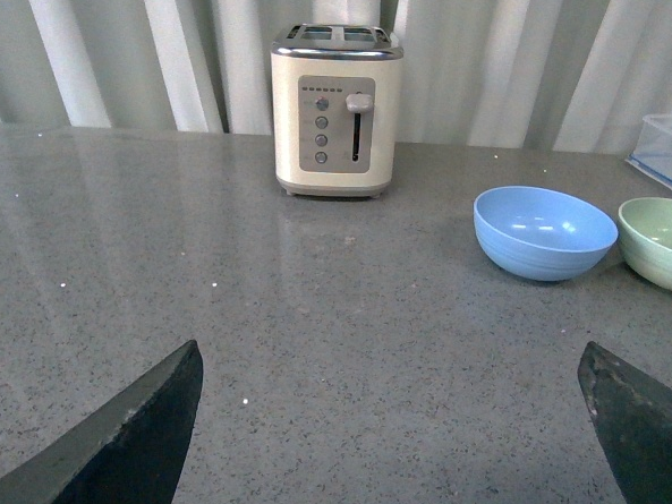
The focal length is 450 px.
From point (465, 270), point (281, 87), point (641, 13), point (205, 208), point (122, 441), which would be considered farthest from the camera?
point (641, 13)

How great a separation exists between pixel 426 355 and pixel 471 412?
6.1cm

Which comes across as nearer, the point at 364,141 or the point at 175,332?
the point at 175,332

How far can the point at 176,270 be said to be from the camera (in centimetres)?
45.3

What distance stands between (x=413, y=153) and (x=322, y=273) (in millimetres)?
405

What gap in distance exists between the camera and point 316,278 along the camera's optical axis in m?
0.45

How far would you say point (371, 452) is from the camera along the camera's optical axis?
0.28m

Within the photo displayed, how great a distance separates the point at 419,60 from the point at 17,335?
63.9 cm

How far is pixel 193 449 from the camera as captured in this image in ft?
0.92

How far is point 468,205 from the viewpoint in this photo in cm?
59.7

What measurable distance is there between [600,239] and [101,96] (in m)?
0.82

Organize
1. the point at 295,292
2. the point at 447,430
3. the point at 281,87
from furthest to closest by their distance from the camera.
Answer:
the point at 281,87, the point at 295,292, the point at 447,430

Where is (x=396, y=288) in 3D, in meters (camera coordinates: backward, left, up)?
(-0.433, -0.058, -0.035)

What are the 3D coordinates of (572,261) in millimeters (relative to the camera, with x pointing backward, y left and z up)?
(-400, -212, -8)

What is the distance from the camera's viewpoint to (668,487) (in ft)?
0.25

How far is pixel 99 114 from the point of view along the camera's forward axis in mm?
832

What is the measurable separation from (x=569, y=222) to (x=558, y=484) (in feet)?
1.00

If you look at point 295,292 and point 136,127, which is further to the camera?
point 136,127

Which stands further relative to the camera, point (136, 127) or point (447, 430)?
point (136, 127)

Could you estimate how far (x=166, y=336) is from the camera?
1.204 ft

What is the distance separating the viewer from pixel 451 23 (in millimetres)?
695

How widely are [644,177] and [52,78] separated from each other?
1.01 m

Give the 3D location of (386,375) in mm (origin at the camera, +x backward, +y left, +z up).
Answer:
(-335, -38, -92)
